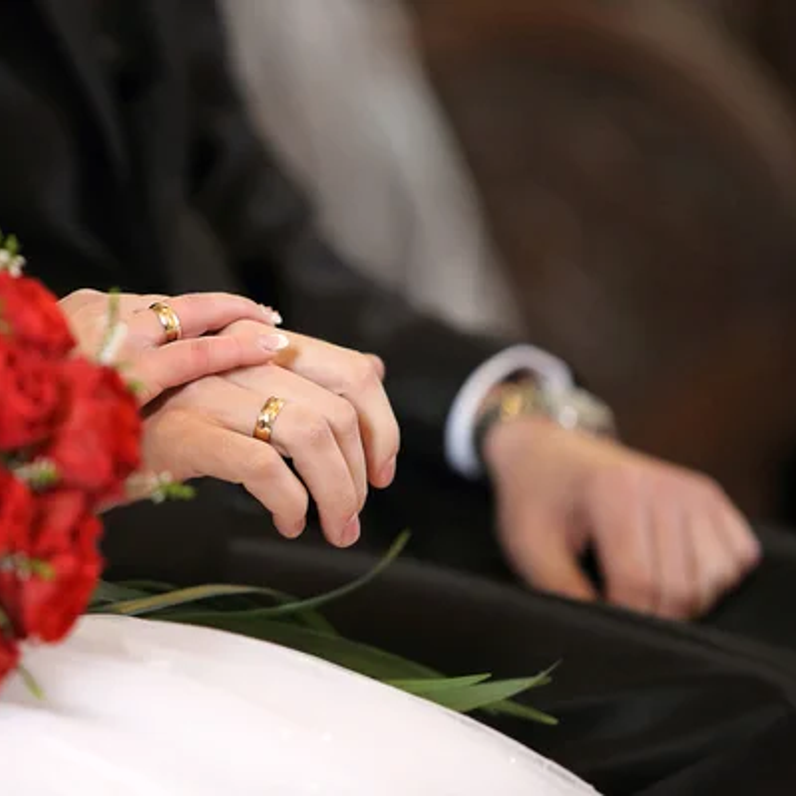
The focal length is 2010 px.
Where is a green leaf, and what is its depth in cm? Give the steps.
Pixel: (387, 667)
Edges: (168, 619), (550, 719)
Apparent span = √((550 − 168)² + (719 − 619)²) = 395 px
Actual span ≈ 16.2 cm
Distance from the camera = focal length × actual span ÷ apparent span = 2010 × 16.2 ÷ 395 = 82.4 cm
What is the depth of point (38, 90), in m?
1.074
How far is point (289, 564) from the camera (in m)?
0.950
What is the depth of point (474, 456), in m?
1.162
